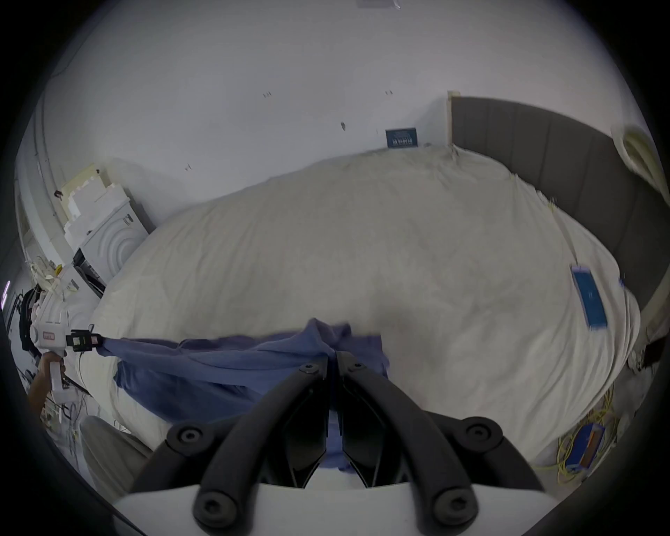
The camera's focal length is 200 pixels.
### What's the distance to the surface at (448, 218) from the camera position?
38.9 centimetres

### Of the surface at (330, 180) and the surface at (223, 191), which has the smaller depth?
the surface at (330, 180)

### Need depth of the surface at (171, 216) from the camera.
109.1 centimetres

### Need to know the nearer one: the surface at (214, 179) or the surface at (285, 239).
the surface at (285, 239)

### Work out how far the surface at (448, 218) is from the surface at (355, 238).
21.6 centimetres

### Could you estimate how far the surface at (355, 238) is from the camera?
41.4 centimetres

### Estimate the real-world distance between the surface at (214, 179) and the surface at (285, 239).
96.4 centimetres

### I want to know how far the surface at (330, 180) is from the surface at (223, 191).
80.0 centimetres

